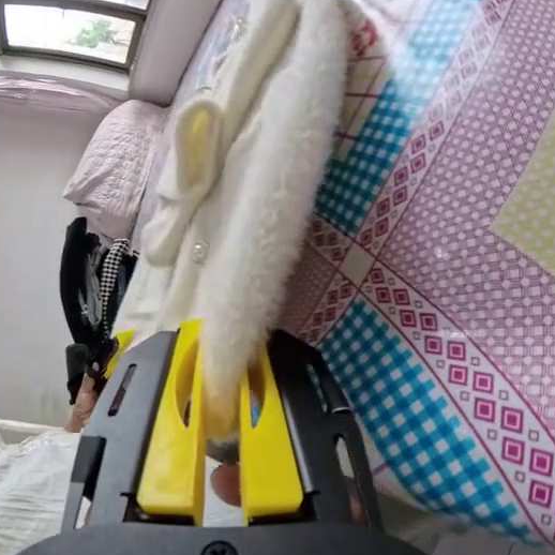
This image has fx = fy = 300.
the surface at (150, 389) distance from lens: 7.7 cm
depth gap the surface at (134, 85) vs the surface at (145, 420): 183.1 cm
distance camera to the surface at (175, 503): 5.0 cm
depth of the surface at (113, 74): 192.6 cm
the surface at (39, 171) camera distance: 191.0 cm
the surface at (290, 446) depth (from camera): 6.8 cm
